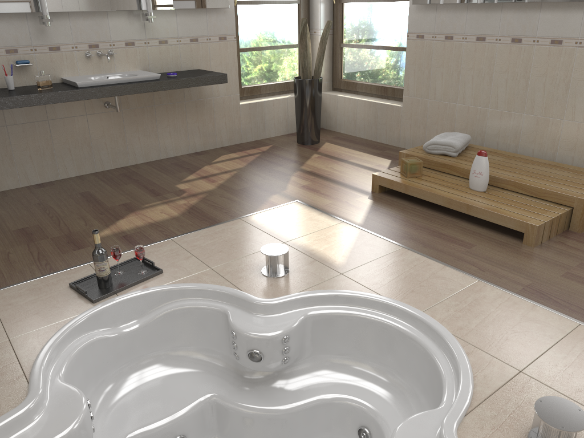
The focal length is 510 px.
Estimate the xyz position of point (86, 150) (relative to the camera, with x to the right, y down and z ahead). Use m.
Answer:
(-1.75, -0.59, 4.31)

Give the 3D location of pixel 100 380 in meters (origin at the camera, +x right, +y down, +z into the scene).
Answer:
(-0.90, 0.76, 2.38)

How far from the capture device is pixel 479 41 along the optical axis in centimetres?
406

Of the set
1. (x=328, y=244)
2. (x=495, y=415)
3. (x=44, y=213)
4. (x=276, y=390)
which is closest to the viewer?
(x=495, y=415)

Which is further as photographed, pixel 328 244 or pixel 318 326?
pixel 328 244

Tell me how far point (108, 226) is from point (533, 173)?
2895 mm

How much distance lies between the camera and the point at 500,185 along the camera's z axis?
3.42 metres

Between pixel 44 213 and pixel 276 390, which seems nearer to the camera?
pixel 276 390

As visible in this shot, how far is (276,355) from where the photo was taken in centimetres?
232

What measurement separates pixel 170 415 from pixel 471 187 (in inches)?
93.1

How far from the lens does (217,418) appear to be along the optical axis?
243cm

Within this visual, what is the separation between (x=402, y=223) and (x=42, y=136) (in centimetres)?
292

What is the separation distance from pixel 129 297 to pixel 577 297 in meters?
2.16

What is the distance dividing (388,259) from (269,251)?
0.68 meters

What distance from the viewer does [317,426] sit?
241 centimetres

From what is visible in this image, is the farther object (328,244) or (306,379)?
(328,244)

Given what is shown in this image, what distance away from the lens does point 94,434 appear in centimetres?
218

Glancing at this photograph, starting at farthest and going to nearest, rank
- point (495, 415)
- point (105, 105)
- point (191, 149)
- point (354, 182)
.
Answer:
point (191, 149) > point (105, 105) > point (354, 182) > point (495, 415)

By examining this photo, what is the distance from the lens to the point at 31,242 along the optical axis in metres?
3.11

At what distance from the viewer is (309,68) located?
5.00m

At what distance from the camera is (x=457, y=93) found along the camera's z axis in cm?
434

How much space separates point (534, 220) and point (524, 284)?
0.55m

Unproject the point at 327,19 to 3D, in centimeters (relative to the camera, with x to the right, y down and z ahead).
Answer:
(39, -217, 548)
